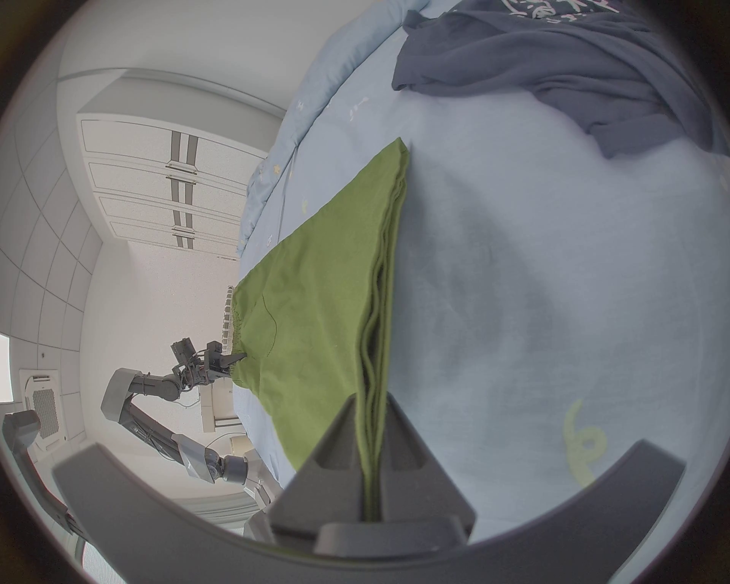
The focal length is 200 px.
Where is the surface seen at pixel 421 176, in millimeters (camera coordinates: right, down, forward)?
(48, -97, 146)

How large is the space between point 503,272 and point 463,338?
0.044 m

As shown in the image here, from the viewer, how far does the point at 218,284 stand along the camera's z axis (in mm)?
2167

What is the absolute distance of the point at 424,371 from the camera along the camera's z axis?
12.2 centimetres

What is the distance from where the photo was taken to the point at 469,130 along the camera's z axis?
11.3cm

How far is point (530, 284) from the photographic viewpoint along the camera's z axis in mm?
82

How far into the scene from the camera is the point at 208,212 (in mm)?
1343

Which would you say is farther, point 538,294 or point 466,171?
point 466,171

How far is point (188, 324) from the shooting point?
2081 mm

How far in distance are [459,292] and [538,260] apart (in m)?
0.048

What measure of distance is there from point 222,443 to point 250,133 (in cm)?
364.5

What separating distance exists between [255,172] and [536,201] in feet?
4.177

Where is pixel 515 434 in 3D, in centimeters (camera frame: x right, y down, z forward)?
(7.9, 7.4, 7.2)

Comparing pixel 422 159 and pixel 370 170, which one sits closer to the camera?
pixel 422 159

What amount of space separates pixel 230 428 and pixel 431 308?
3.564 meters

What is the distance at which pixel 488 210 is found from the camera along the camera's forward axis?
103mm

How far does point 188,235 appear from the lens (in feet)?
5.057

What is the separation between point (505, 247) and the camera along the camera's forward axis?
0.309 ft

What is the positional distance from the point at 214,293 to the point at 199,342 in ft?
2.701

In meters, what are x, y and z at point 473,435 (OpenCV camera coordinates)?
(0.063, 0.082, 0.089)

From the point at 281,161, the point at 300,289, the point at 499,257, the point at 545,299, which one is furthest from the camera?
the point at 281,161

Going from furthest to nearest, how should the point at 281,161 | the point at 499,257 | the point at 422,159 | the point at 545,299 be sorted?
the point at 281,161 → the point at 422,159 → the point at 499,257 → the point at 545,299

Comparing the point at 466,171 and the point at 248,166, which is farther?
the point at 248,166
